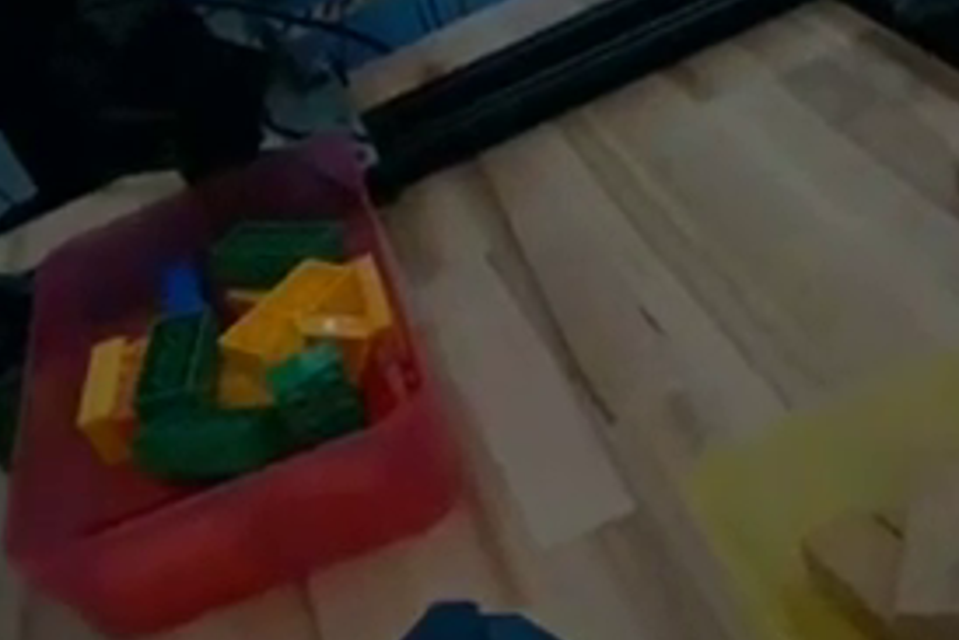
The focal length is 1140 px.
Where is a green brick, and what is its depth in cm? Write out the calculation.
Pixel: (257, 253)
Edges: (211, 257), (344, 257)
Size in the image = 344 - 211 = 133 px
Actual size: about 7.0 cm
Depth = focal length * actual size / size in the image = 1140 * 7.0 / 133 = 60.0 cm
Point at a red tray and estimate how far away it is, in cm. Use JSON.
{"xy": [141, 550], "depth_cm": 45.6}
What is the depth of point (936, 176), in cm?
51.4
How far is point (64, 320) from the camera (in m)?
0.606
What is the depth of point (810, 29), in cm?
63.5
